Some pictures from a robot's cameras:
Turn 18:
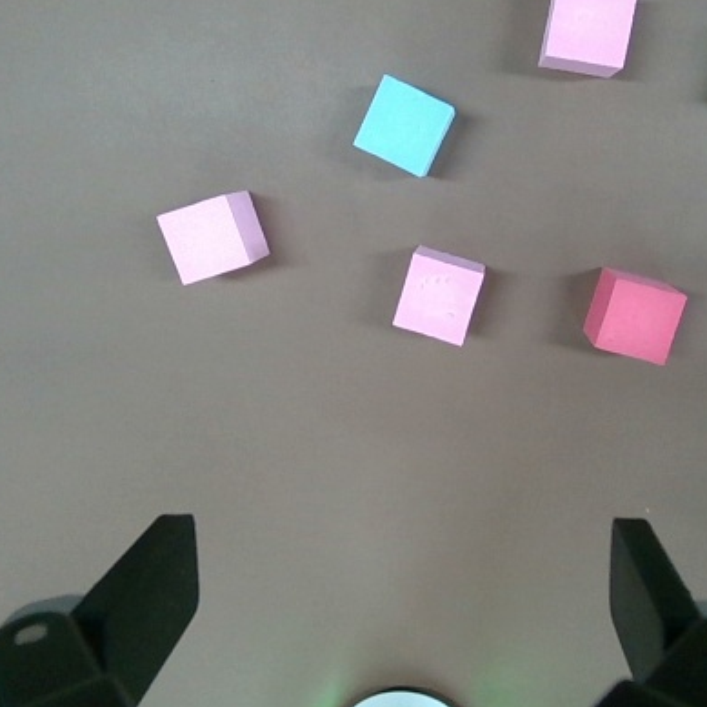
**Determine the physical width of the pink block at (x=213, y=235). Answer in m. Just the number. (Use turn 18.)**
0.078

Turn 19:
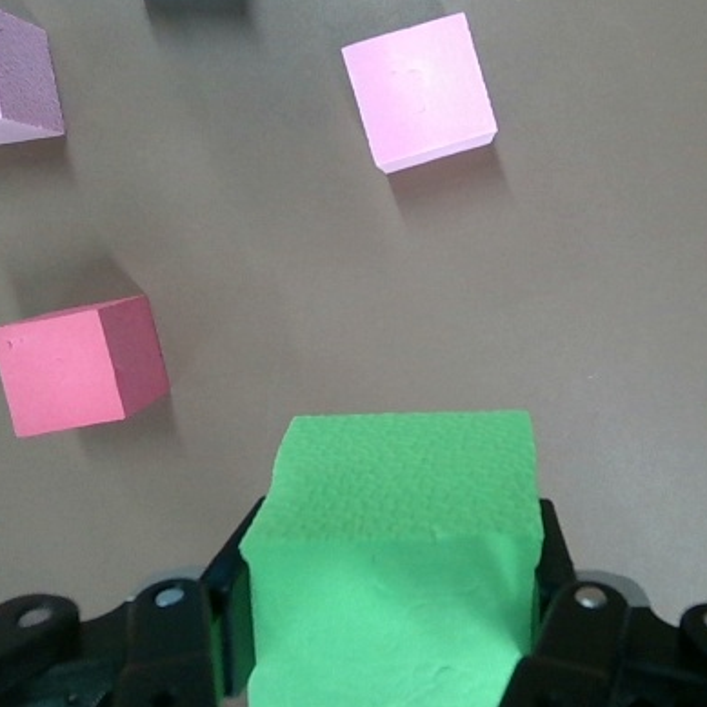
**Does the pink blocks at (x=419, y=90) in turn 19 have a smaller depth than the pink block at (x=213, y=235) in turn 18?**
yes

